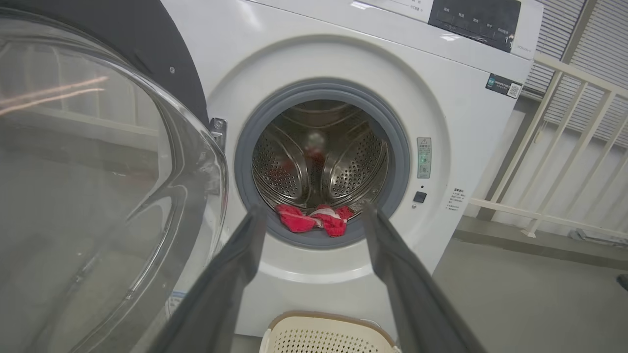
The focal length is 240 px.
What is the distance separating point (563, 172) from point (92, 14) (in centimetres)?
196.5

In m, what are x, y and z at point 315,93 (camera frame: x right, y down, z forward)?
(0.002, -0.162, 0.402)

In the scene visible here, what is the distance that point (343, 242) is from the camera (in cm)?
51.5

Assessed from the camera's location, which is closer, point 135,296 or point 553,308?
point 135,296

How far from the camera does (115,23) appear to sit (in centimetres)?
19.0

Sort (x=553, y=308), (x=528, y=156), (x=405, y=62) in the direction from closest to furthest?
(x=405, y=62) → (x=553, y=308) → (x=528, y=156)

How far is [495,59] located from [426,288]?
47.7 cm

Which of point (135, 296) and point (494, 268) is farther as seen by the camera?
point (494, 268)

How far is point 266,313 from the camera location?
0.564 m

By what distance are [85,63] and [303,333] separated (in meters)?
0.612

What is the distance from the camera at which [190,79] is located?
29.9 centimetres

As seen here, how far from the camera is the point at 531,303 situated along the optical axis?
985 mm

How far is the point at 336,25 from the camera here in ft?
1.161

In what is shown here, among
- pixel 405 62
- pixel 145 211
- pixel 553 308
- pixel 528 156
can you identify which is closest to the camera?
pixel 145 211

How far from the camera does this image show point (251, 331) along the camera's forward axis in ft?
1.932

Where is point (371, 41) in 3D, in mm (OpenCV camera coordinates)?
(88, -228, 363)

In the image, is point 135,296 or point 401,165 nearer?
point 135,296

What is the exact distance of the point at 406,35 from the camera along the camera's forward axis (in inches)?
14.17

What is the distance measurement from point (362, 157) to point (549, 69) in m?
1.226

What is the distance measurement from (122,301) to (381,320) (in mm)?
537

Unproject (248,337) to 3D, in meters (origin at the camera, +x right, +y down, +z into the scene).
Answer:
(-0.168, 0.379, 0.602)

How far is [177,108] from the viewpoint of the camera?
22.7 centimetres

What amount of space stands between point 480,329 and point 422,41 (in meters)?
0.937
